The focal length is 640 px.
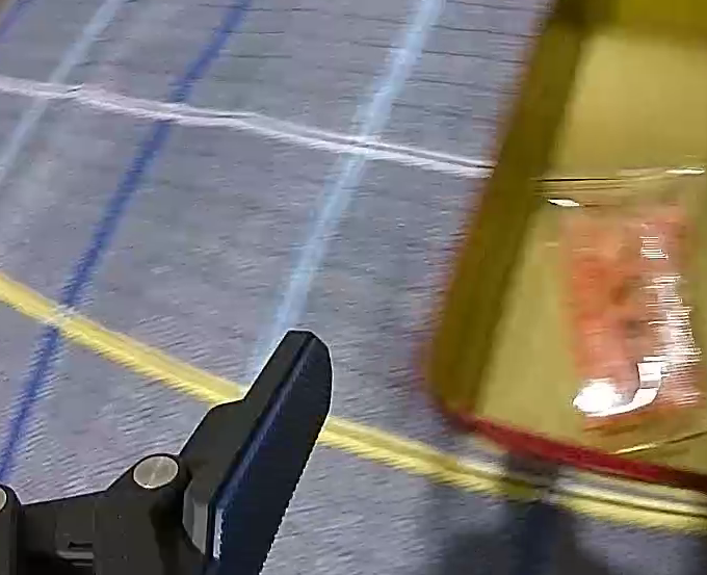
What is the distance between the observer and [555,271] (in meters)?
0.21

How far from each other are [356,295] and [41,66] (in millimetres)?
265

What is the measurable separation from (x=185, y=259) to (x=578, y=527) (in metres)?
0.17

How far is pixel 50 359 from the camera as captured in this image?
253 mm

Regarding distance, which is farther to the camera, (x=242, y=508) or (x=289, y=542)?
(x=289, y=542)

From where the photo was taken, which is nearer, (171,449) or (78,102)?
(171,449)

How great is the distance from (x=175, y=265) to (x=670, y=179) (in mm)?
196

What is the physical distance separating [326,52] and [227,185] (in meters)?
0.08

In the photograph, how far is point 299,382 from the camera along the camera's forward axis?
0.11 m

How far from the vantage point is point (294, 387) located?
105 mm

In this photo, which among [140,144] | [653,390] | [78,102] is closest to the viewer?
[653,390]

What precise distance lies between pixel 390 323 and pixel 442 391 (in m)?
0.05

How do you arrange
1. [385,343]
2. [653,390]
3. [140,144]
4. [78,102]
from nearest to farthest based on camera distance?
[653,390] → [385,343] → [140,144] → [78,102]

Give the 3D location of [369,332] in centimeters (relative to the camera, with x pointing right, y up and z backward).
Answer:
(0.5, -1.5, -22.0)

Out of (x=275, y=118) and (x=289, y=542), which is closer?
(x=289, y=542)

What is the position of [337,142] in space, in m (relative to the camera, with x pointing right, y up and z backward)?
(-0.007, 0.058, -0.258)

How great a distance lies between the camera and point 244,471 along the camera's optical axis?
0.09 m

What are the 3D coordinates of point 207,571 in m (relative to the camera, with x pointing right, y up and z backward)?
(-0.020, -0.036, -0.074)

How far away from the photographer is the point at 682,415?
0.16 meters

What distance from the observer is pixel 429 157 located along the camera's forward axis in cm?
24.3

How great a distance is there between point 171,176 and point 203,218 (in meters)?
0.03

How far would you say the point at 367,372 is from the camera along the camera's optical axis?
0.701ft

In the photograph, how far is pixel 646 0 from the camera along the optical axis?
0.25 metres
